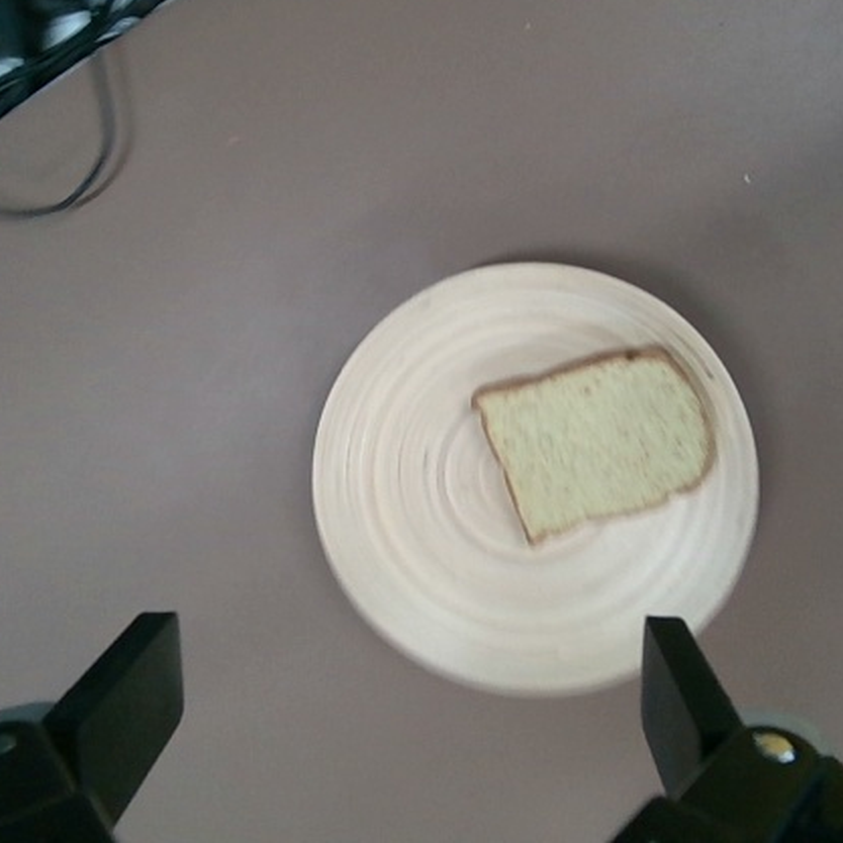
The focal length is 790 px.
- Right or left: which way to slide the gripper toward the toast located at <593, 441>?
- It's right for the toast located at <593, 441>.
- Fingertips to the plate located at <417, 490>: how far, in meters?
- Looks like 0.411m.
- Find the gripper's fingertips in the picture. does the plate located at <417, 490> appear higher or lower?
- In the picture, the plate located at <417, 490> appears higher than the gripper's fingertips.
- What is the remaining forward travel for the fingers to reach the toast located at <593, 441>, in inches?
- 14.6in in the pointing direction.
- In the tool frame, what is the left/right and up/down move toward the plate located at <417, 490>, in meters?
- It's 0.022m left and 0.064m down in the gripper's frame.
